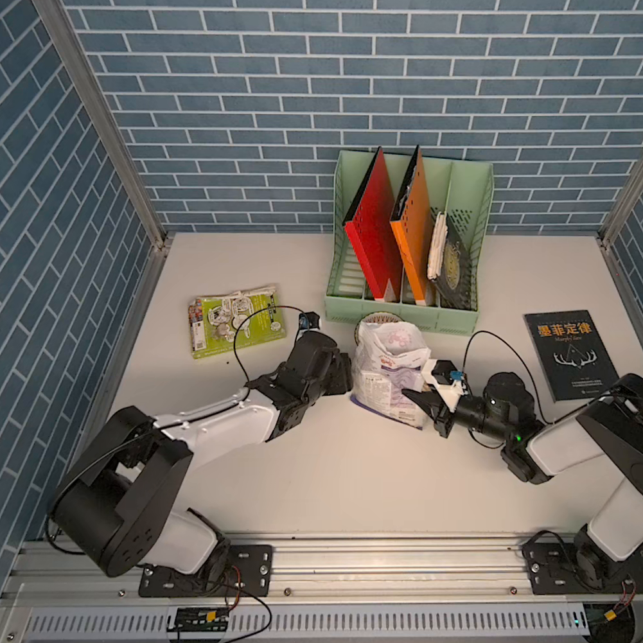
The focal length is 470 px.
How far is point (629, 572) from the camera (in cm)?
75.0
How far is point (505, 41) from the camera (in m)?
0.883
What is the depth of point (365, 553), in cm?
77.5
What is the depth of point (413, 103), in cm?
98.2
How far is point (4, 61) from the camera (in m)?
0.734
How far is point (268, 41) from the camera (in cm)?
88.4
